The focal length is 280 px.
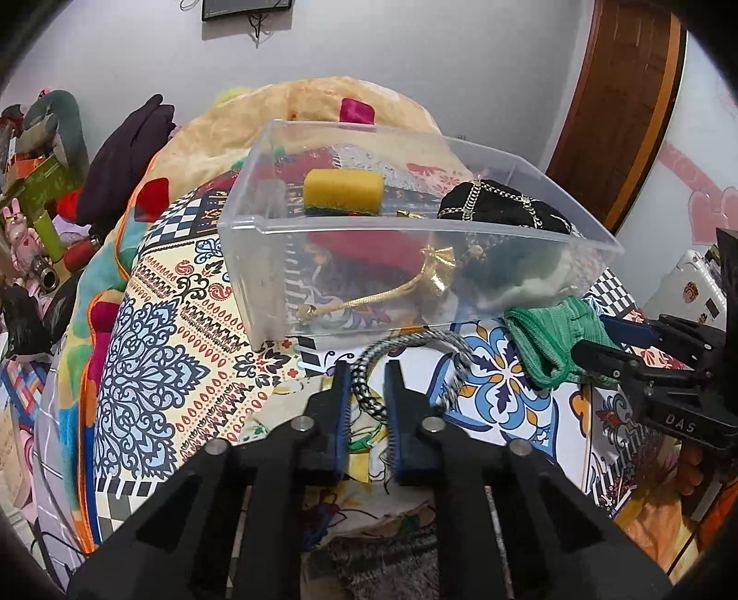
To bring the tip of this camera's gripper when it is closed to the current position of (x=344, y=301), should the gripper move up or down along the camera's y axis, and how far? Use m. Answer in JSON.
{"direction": "up", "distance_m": 0.033}

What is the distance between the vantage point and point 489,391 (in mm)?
143

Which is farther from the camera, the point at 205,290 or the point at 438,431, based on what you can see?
the point at 205,290

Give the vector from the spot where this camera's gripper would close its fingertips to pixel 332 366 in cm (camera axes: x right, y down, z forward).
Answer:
(-1.9, 0.0, 1.0)

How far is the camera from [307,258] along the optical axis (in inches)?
4.10

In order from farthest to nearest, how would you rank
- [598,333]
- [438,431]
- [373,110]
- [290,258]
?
[373,110] > [598,333] > [290,258] > [438,431]

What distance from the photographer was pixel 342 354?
0.15m

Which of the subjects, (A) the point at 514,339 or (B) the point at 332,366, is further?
(A) the point at 514,339

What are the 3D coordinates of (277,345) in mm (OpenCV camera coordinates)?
(-49, 25, 144)

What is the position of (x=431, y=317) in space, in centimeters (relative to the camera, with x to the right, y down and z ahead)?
(3.6, 1.1, 16.2)

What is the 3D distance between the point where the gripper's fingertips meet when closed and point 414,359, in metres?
0.03

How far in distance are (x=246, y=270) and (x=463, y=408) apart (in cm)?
12.2

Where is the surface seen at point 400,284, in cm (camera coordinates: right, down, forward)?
(1.4, -0.6, 13.0)

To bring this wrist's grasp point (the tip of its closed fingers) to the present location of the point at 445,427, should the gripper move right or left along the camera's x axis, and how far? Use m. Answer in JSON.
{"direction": "right", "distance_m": 0.023}

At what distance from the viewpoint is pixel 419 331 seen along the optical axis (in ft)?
0.54

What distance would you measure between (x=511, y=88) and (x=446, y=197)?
6.058 feet

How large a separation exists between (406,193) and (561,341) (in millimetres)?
194

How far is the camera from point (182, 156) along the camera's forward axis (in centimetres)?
44.1

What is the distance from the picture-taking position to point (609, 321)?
16.3 cm

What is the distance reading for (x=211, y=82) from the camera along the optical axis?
2.888 ft

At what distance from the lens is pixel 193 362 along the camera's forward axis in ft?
0.42

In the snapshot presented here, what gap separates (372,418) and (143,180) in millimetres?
621

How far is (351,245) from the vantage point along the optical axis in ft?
0.34

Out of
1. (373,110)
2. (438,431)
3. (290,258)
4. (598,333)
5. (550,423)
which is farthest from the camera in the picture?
(373,110)

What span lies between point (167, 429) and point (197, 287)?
0.306 feet

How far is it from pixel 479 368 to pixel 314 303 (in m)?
0.10
